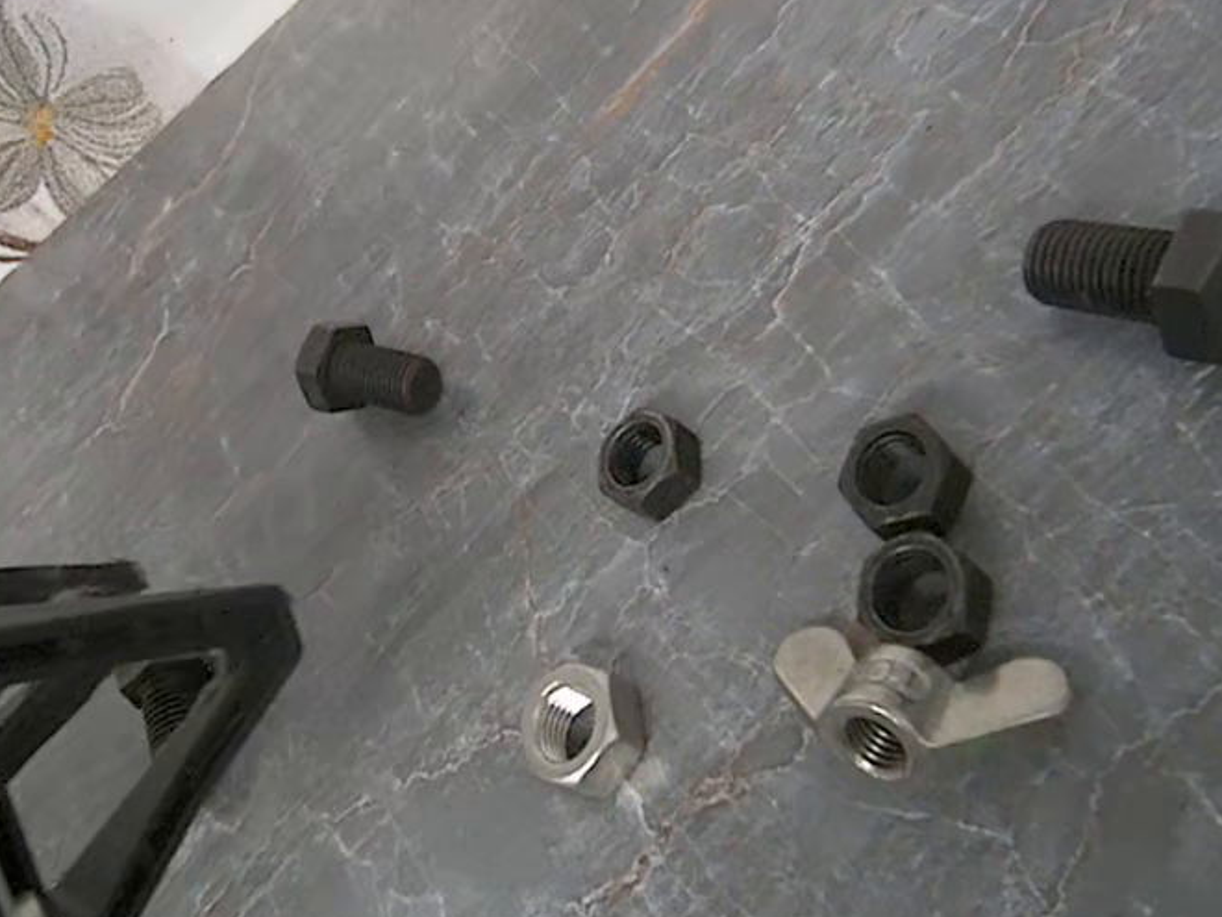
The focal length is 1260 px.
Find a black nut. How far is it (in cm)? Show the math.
Location: (919, 595)
Edge pixels: (861, 568), (989, 618)
Size in pixels = √((989 - 861)² + (618 - 568)²) = 137 px
True size ≈ 2.3 cm
Distance from the camera = focal length × true size / size in pixels = 1260 × 2.3 / 137 = 21.2 cm
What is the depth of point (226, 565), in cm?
38.3
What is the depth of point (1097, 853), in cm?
20.2
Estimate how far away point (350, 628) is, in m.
0.34
